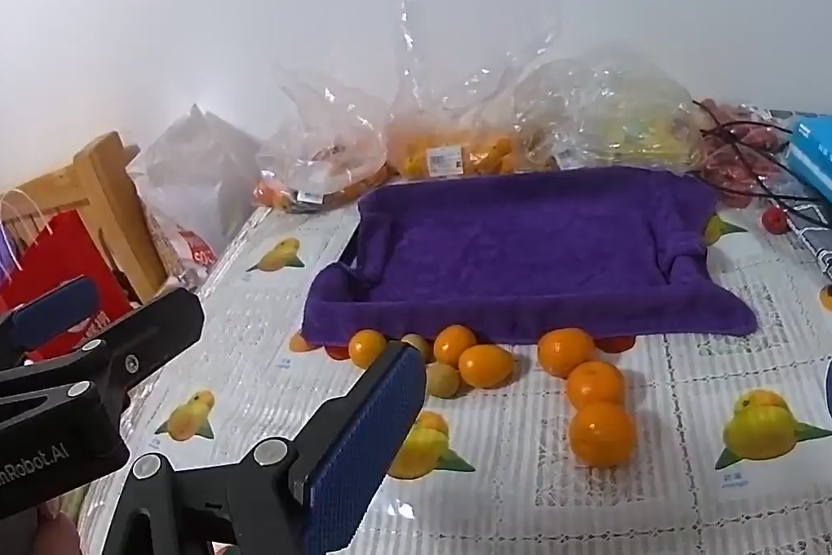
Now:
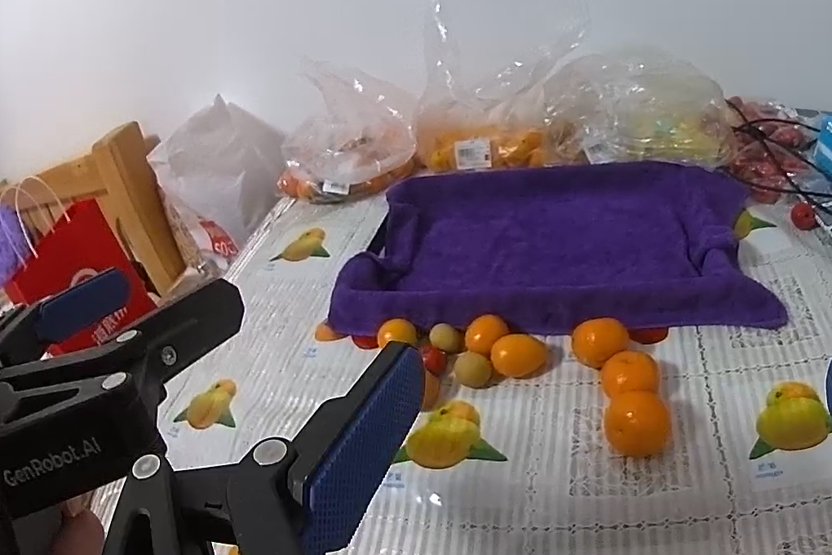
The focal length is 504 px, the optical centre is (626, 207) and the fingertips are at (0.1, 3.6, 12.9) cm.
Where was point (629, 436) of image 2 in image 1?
[594, 447]
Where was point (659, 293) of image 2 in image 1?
[626, 301]
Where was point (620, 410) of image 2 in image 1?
[584, 421]
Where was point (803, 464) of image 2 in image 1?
[769, 474]
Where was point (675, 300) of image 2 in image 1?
[643, 308]
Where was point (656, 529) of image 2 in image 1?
[621, 539]
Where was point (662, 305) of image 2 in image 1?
[630, 313]
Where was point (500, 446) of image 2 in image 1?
[468, 457]
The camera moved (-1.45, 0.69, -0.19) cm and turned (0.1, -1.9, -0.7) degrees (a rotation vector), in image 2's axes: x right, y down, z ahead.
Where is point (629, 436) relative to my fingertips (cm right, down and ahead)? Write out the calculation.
Match in image 1: (594, 447)
Lens distortion: too large to triangulate
Estimated depth ≈ 28.6 cm
Right of the camera ≈ 0.2 cm
Down from the camera ≈ 14.0 cm
From the fingertips = (right, down, depth) - fingertips = (0.2, 14.0, 28.6) - (0.1, 3.6, 12.9) = (0.1, 10.4, 15.7) cm
Would closing now pinch that exact spot? no
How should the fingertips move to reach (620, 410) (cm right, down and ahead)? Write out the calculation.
Match in image 1: (584, 421)
Lens distortion: too large to triangulate
Estimated depth ≈ 29.4 cm
Right of the camera ≈ -0.4 cm
Down from the camera ≈ 12.5 cm
From the fingertips = (right, down, depth) - fingertips = (-0.4, 12.5, 29.4) - (0.1, 3.6, 12.9) = (-0.5, 8.9, 16.5) cm
Would closing now pinch that exact spot? no
